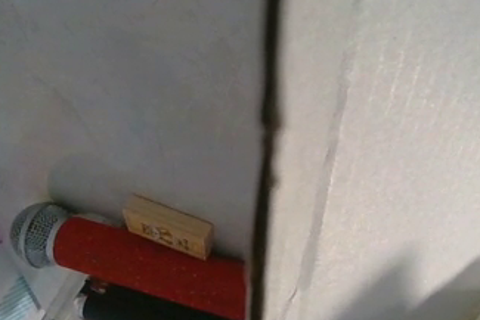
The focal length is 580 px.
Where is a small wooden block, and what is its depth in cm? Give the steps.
Position in the image: (185, 233)
Endpoints: (125, 210), (212, 243)
Apparent span = √((212 - 125)² + (243 - 210)²) = 93 px
Physical span ≈ 6.2 cm
Distance = focal length · physical span / apparent span = 580 · 6.2 / 93 = 38.7 cm
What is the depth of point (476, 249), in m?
0.20
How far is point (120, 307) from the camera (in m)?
0.43
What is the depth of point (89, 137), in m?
0.35
